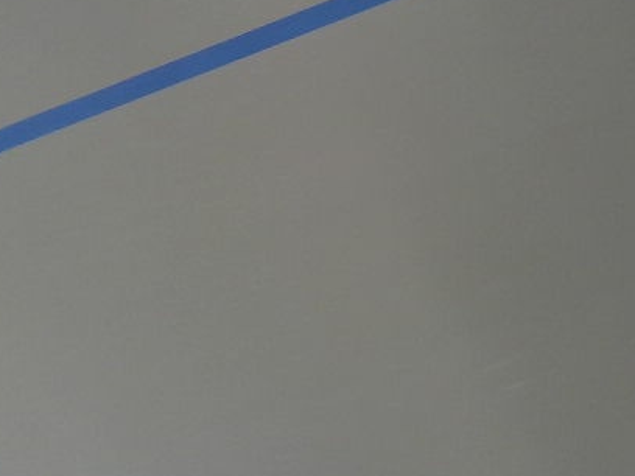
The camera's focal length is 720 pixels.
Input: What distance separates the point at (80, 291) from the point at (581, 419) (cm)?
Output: 23.7 cm.
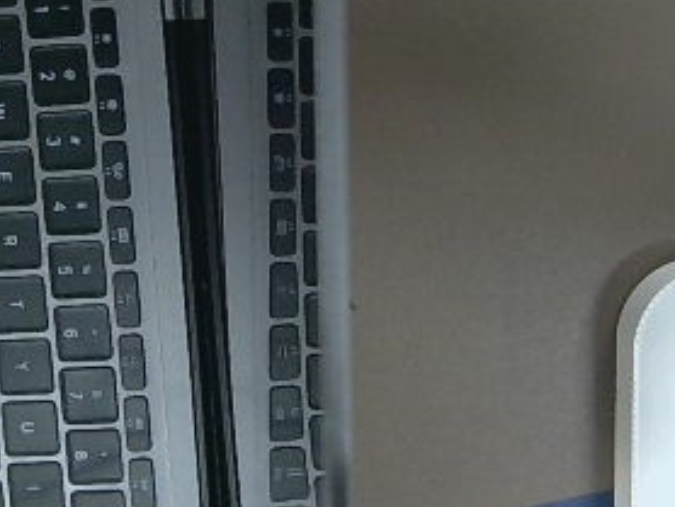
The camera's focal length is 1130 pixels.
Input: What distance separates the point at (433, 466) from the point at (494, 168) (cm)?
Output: 10.3 cm.
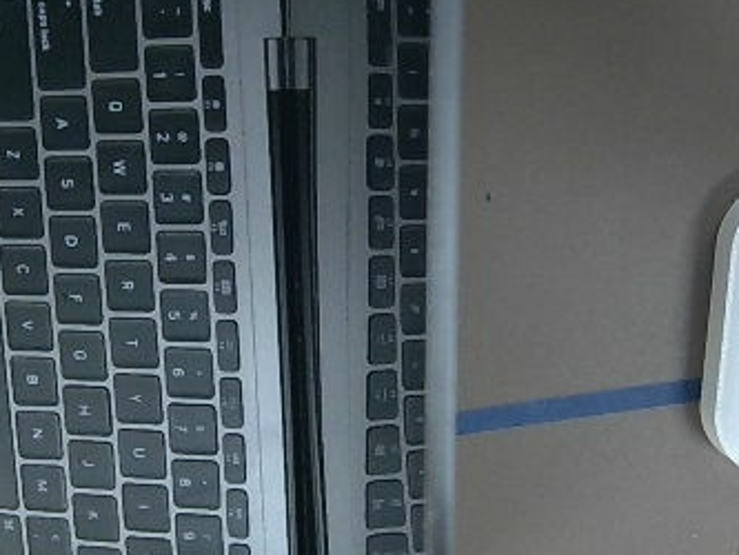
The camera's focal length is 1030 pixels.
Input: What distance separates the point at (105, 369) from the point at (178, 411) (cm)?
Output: 2.9 cm.
